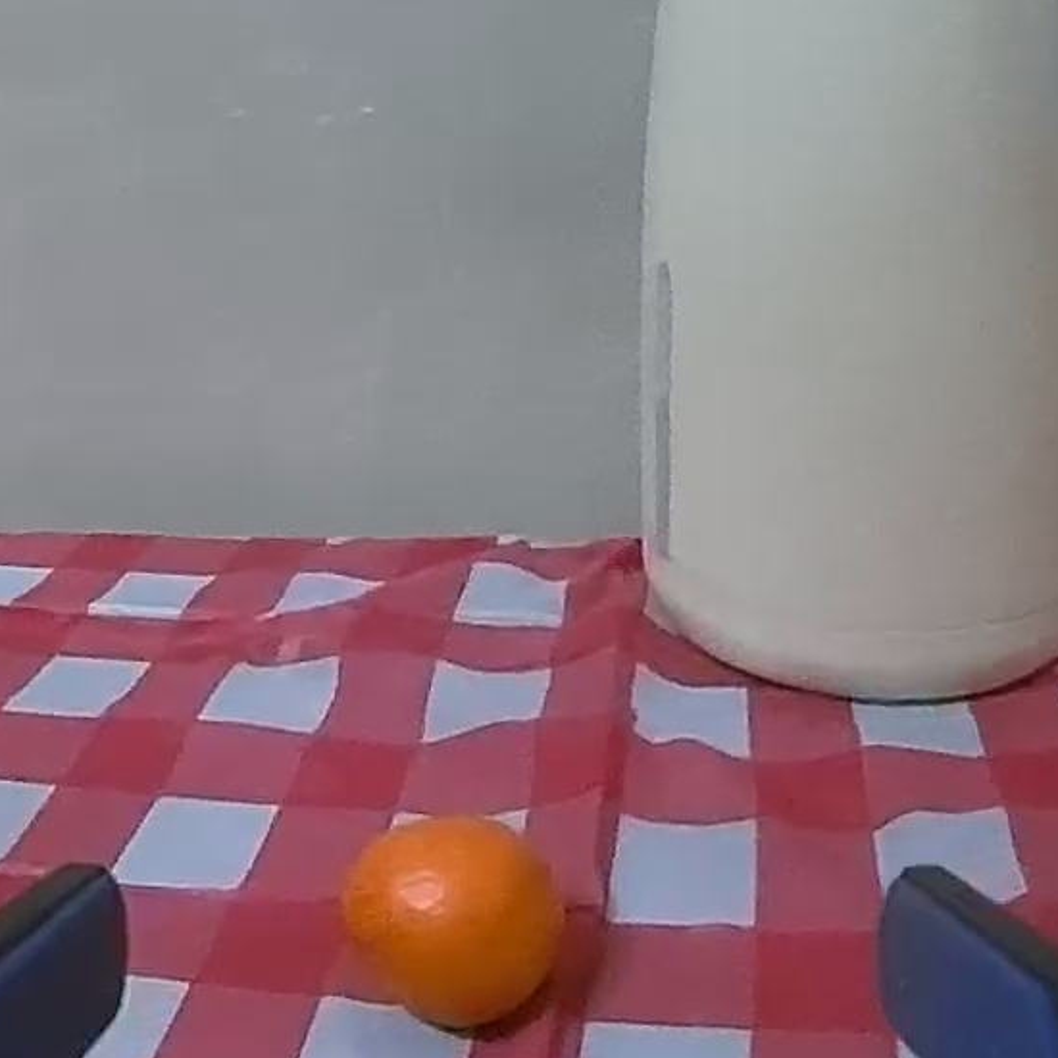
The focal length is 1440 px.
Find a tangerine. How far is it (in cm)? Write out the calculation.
Pixel: (453, 918)
Edge pixels: (375, 838), (537, 1000)
Size in pixels = √((537 - 375)² + (1000 - 838)²) = 229 px
Actual size ≈ 4.0 cm
Distance = focal length × actual size / size in pixels = 1440 × 4.0 / 229 = 25.2 cm
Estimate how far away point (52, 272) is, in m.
0.486
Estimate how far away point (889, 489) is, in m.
0.329
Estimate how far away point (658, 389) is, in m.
0.361
